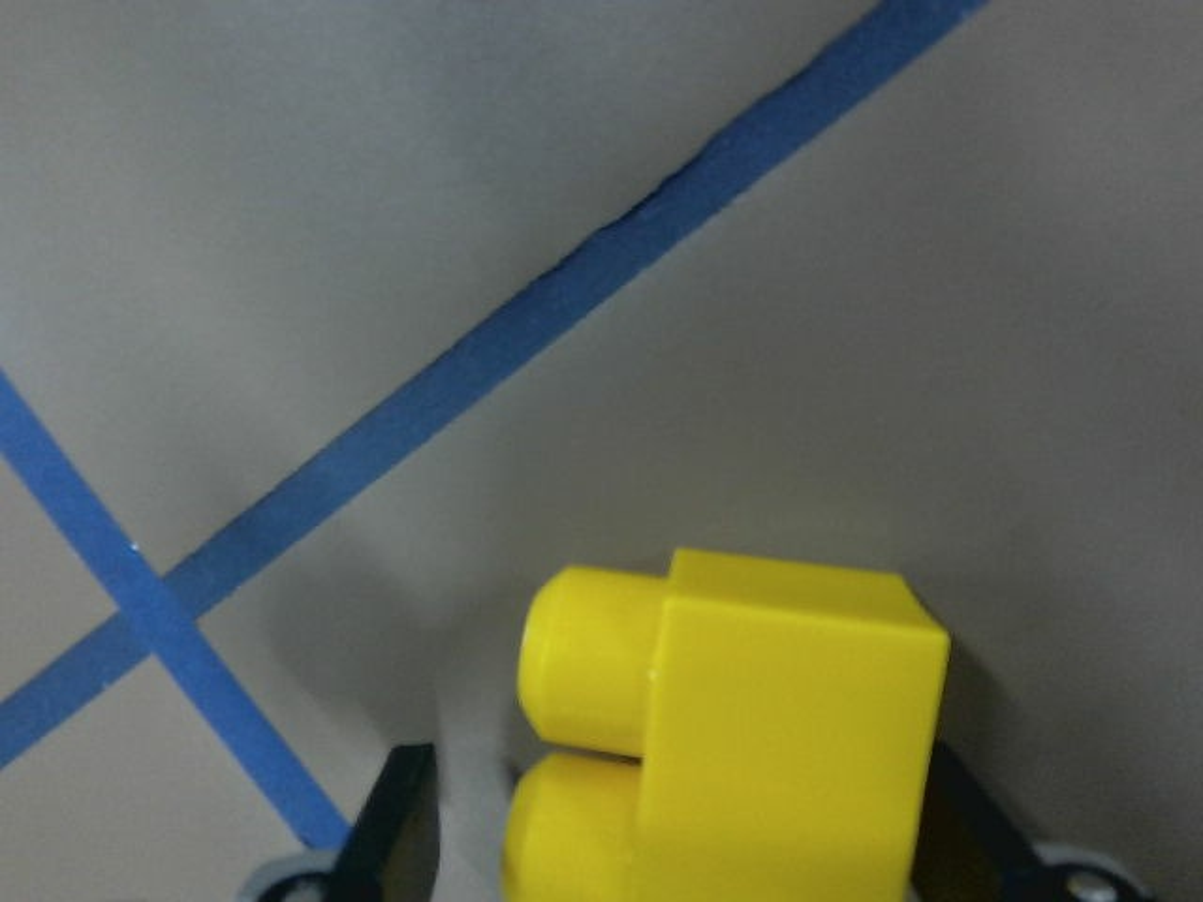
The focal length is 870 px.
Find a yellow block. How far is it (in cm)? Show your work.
Location: (724, 733)
Edge pixels: (528, 720), (931, 750)
Span in pixels = sqrt((931 - 528)^2 + (750 - 720)^2) = 404 px
Physical span ≈ 5.4 cm
Depth = focal length * physical span / span in pixels = 870 * 5.4 / 404 = 11.6 cm
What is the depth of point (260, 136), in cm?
14.1
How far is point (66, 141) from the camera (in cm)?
14.4
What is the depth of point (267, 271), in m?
0.143
